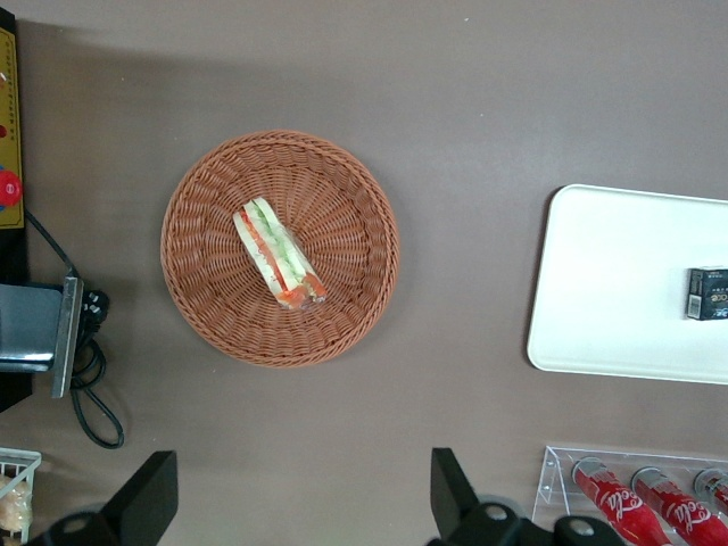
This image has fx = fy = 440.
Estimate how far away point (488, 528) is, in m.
0.096
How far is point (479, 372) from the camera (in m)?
0.640
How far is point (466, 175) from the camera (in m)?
0.593
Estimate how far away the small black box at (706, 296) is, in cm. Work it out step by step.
True size ≈ 7.2 cm
Opposite edges: (706, 269), (706, 320)
Size in the image = 320 − 269 = 51 px
Distance = focal length × true size / size in the image = 440 × 7.2 / 51 = 62.1 cm
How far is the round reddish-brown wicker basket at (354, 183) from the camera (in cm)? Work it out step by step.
True size ≈ 29.1 cm
Opposite edges: (160, 249), (398, 249)
Size in the image = 398 − 160 = 238 px
Distance = focal length × true size / size in the image = 440 × 29.1 / 238 = 53.8 cm
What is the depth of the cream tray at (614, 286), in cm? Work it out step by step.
True size ≈ 26.7 cm
Opposite edges: (626, 376), (640, 192)
Size in the image = √((640 − 626)² + (376 − 192)²) = 185 px
Distance = focal length × true size / size in the image = 440 × 26.7 / 185 = 63.5 cm
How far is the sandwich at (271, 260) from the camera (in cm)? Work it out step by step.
True size ≈ 5.1 cm
Opposite edges: (258, 269), (296, 244)
Size in the image = √((296 − 258)² + (269 − 244)²) = 45 px
Distance = focal length × true size / size in the image = 440 × 5.1 / 45 = 49.9 cm
